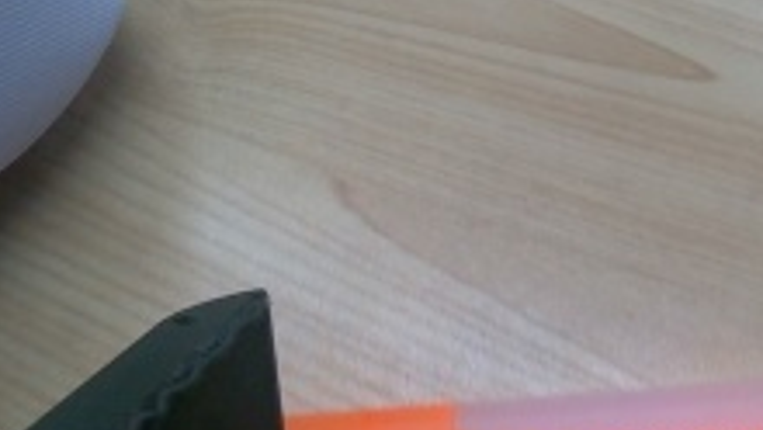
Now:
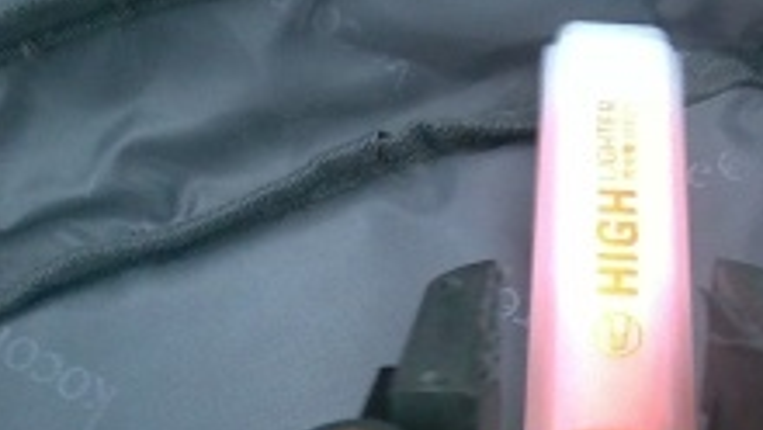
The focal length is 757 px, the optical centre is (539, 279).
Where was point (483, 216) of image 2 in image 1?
out of view
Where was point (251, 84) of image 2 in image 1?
out of view
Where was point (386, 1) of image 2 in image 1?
out of view
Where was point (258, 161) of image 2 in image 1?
out of view
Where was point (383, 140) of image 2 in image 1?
out of view
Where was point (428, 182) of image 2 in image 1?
out of view
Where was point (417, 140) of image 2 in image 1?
out of view
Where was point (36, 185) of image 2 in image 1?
out of view
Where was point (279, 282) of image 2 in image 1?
out of view
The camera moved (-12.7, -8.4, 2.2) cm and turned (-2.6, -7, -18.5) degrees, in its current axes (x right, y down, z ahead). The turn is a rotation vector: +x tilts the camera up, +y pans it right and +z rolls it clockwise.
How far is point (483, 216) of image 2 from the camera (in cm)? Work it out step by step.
Same point in image 1: out of view, so can't triangulate
Estimated depth ~ 13.7 cm
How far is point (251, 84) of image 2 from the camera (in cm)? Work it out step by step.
Same point in image 1: out of view, so can't triangulate
Estimated depth ~ 13.8 cm
